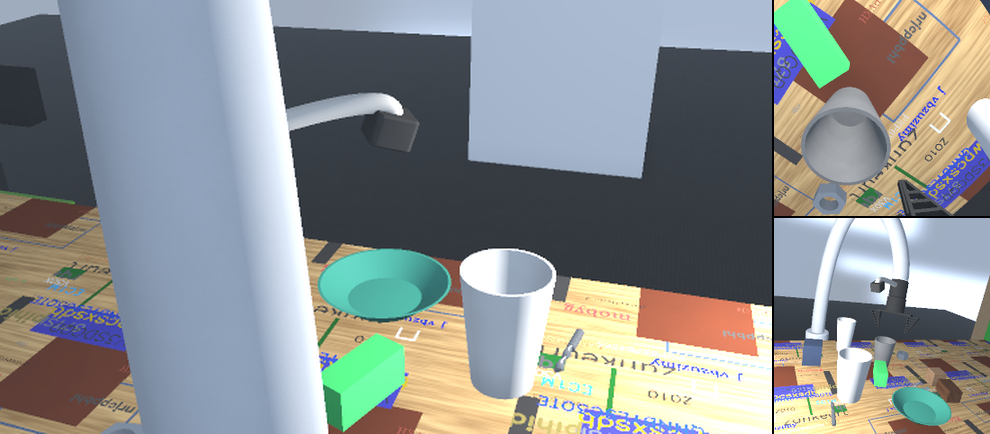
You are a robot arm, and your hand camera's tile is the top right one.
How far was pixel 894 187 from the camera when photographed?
0.307 m

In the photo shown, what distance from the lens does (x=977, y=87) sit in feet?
0.889

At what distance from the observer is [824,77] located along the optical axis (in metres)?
0.210

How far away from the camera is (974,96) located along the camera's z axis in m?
0.274

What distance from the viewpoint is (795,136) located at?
27.0cm

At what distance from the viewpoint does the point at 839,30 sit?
0.234m

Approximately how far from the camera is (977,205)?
4.226 ft
